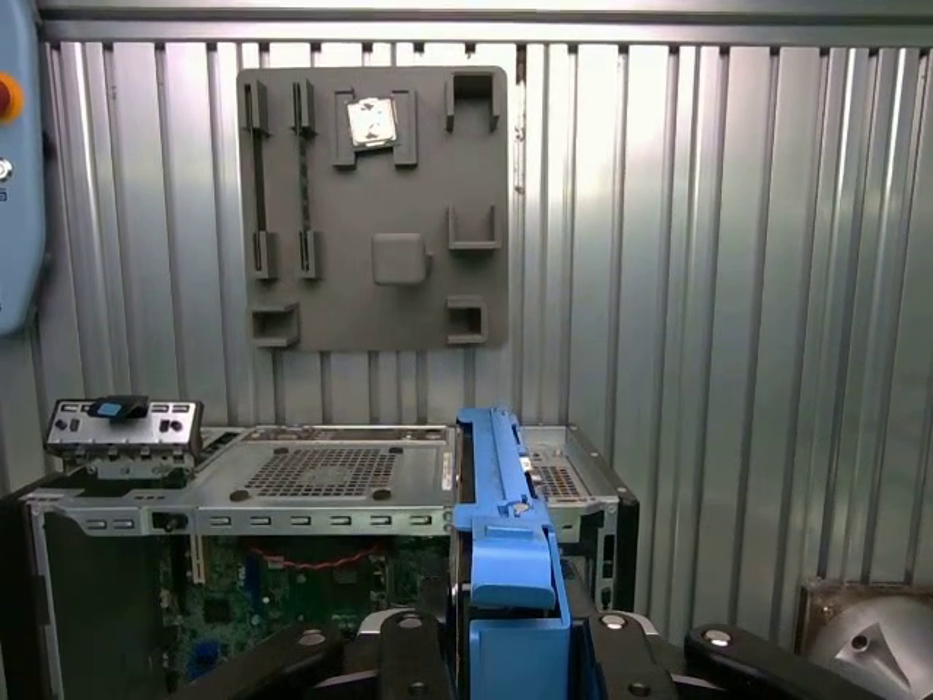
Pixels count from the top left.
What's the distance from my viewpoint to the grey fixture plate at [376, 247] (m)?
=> 0.322 m.
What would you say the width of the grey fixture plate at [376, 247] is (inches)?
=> 8.1 in.
